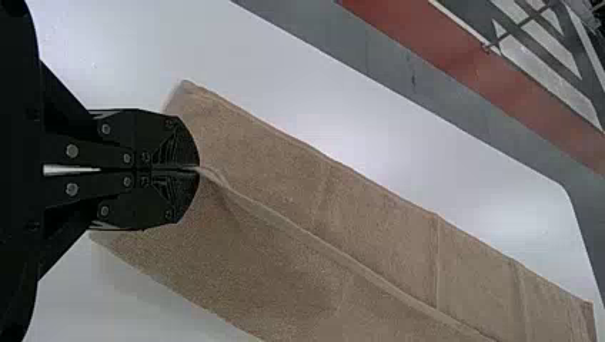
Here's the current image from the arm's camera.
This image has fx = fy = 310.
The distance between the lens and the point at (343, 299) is 0.348 metres.
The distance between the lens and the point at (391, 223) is 0.423 metres.
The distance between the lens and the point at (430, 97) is 2.149 metres.
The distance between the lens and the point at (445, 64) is 2.471 metres.
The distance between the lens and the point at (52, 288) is 0.248 metres.
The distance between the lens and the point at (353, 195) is 0.409 metres.
